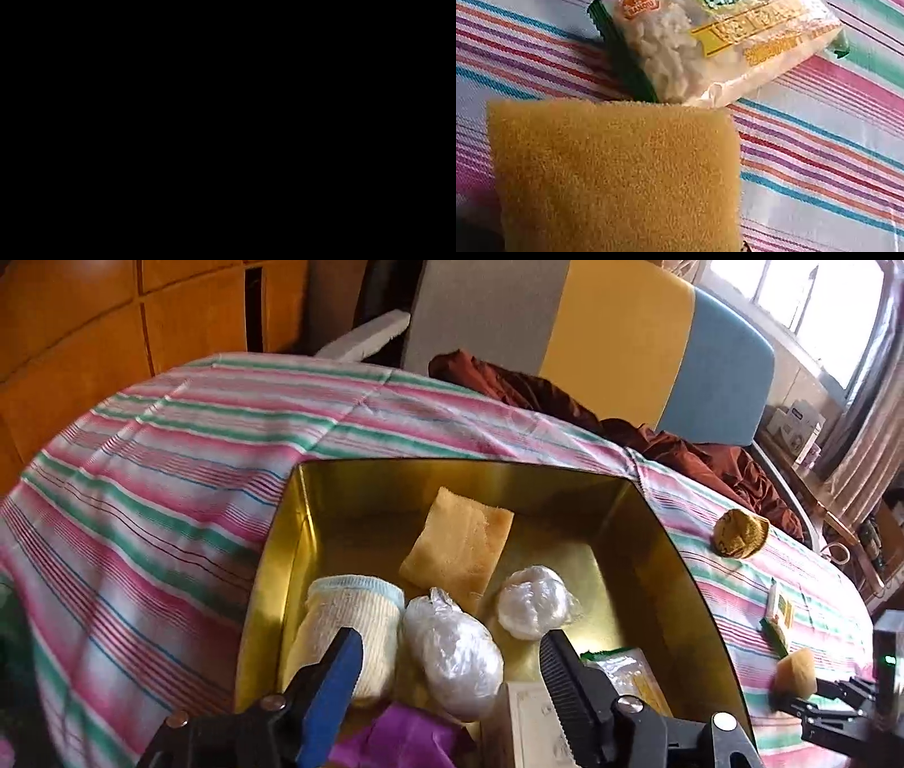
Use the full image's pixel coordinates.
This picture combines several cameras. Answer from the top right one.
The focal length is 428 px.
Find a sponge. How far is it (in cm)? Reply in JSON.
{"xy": [614, 207], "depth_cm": 9.9}
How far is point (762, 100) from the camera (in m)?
0.163
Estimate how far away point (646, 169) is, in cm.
10.1
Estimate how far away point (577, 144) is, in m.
0.101
